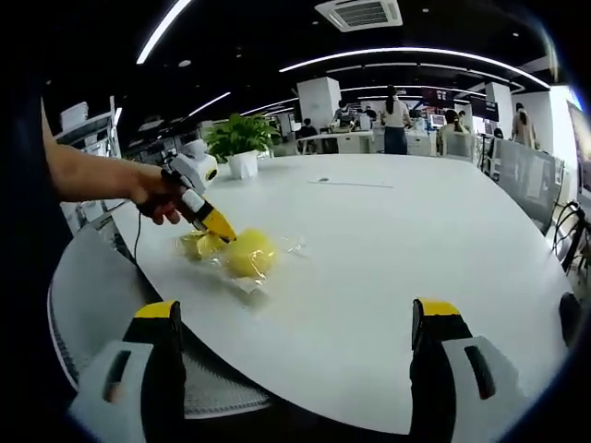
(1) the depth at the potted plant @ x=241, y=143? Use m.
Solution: 0.842
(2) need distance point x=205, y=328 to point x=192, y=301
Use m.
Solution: 0.061
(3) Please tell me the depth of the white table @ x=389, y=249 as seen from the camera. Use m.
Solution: 0.286
